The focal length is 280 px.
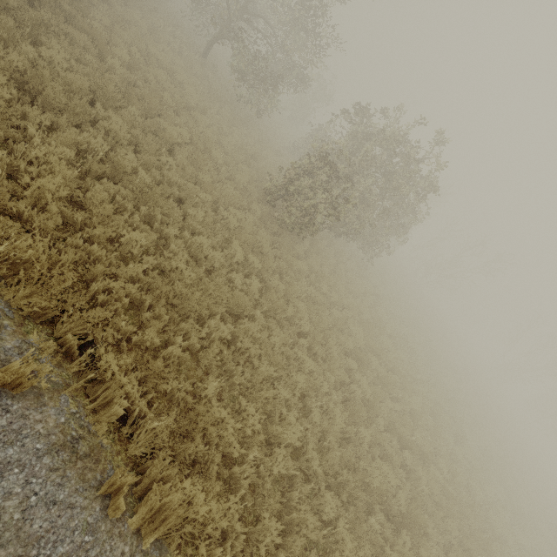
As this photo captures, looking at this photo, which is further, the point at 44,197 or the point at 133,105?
the point at 133,105

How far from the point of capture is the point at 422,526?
6.81 m

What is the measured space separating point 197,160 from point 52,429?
8612 millimetres

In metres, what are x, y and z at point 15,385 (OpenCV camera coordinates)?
(-2.73, 1.10, 2.88)

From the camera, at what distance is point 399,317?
19234 millimetres

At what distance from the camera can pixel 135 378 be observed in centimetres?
397

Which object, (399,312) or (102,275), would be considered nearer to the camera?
(102,275)

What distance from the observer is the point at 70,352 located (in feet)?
12.7

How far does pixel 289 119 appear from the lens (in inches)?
1324

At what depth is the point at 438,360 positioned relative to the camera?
63.7 feet

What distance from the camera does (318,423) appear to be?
21.7ft

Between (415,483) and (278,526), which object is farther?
(415,483)

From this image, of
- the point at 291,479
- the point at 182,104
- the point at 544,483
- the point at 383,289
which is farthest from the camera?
the point at 544,483

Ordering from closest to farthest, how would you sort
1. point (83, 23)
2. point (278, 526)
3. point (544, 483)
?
point (278, 526) < point (83, 23) < point (544, 483)

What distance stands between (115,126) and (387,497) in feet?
37.5

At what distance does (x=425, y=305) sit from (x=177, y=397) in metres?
34.2

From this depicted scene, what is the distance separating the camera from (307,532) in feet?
15.1

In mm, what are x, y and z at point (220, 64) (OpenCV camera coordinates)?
(-5114, -18880, 24609)

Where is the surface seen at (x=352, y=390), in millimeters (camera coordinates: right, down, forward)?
(2288, 3438, 8562)

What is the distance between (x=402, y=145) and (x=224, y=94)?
11257 mm

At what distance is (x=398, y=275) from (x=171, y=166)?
2915 centimetres

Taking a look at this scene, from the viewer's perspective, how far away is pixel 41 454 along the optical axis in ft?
9.11

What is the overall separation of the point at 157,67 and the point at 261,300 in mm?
12522
